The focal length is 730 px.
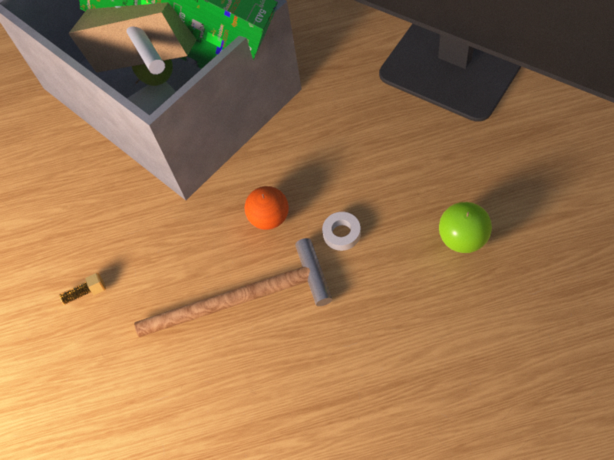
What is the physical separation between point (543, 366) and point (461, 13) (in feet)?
1.89

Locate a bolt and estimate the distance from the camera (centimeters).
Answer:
[84, 289], 117.4 centimeters

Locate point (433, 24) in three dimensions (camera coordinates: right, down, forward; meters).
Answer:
(0.216, -0.353, 1.254)

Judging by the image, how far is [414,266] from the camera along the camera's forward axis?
116.0 cm

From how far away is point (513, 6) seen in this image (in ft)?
3.68

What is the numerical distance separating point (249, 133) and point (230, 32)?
214mm

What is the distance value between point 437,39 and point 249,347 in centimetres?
66.9

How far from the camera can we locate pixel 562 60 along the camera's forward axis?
1.16 meters

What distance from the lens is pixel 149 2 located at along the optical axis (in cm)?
114.3

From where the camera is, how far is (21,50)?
129.8cm

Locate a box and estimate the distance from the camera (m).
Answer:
[115,42], 1.179 m

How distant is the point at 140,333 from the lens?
3.714 ft

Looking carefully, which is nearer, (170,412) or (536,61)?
(170,412)

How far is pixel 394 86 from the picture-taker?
132.1cm

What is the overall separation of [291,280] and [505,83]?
526 mm

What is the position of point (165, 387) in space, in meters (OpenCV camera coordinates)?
(-0.214, 0.239, 1.108)

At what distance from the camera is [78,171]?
1.31 meters

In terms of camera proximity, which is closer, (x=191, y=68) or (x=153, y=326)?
(x=153, y=326)

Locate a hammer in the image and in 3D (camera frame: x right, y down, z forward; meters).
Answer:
[247, 293], at (-0.093, 0.099, 1.140)

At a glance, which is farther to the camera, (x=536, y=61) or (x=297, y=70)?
(x=297, y=70)
